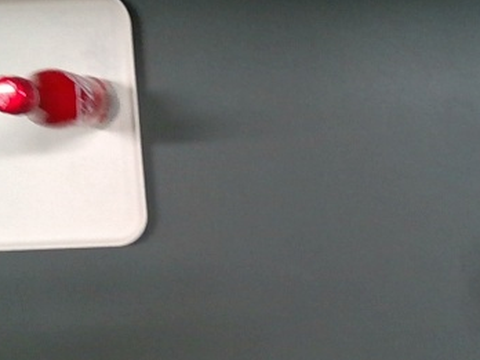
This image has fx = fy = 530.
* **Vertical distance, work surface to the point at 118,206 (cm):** 0.0
